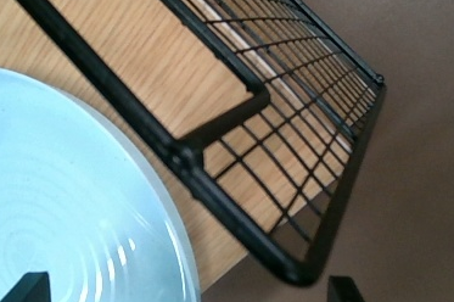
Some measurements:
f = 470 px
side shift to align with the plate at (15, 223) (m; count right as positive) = -0.08
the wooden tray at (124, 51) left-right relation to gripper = left
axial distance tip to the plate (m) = 0.05
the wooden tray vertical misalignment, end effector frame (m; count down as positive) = -0.08
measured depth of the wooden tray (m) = 0.18
